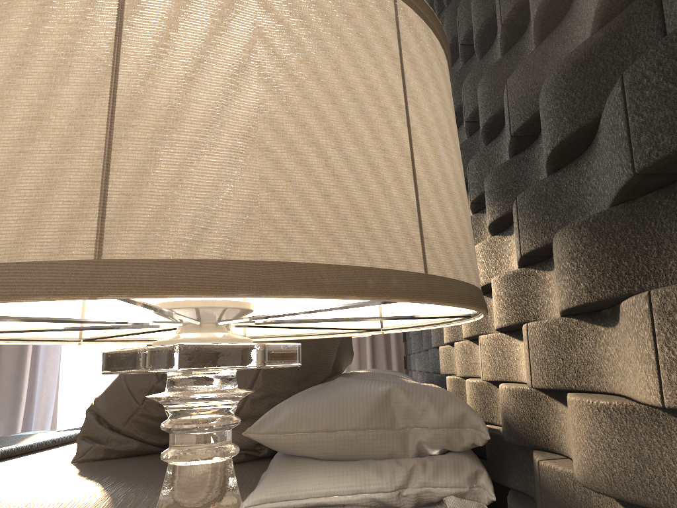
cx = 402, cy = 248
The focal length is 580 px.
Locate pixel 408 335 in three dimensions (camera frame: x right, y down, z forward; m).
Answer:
(0.04, 0.60, 3.98)

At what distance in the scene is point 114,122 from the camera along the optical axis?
280mm

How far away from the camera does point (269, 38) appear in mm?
316

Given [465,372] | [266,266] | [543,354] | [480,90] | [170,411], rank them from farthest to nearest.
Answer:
1. [465,372]
2. [480,90]
3. [543,354]
4. [170,411]
5. [266,266]

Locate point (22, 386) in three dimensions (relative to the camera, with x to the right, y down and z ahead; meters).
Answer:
(-2.50, 0.91, 3.81)

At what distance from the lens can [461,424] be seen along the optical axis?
1137mm

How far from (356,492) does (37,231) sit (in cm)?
93

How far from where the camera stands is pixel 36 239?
262 millimetres

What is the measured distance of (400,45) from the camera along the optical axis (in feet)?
1.25

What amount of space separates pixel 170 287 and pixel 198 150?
0.07 metres

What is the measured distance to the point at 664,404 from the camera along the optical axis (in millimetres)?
477

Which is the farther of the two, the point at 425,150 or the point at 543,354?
the point at 543,354

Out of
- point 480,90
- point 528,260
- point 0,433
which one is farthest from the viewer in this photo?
point 0,433

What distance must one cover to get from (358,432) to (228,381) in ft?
2.37

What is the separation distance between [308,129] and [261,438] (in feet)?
3.03

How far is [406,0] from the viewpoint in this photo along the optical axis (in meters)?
0.40

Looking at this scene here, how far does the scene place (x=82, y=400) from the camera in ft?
13.1

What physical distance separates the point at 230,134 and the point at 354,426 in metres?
0.94

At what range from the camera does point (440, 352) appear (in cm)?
203

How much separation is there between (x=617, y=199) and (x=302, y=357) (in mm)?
1032

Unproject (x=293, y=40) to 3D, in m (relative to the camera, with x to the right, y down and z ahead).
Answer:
(-0.06, -0.12, 0.32)

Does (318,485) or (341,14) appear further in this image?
(318,485)

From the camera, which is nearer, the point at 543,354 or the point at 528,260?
the point at 543,354
